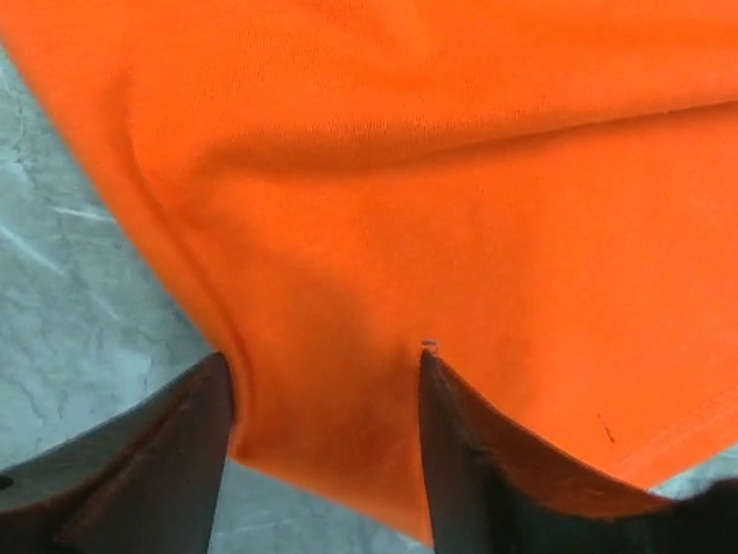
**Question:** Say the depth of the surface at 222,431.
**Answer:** 13.6 cm.

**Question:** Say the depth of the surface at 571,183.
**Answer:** 16.0 cm.

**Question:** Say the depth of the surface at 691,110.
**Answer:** 16.0 cm.

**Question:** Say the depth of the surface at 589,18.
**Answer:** 14.6 cm.

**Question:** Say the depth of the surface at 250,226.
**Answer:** 14.3 cm.

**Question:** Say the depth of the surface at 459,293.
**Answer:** 16.2 cm.

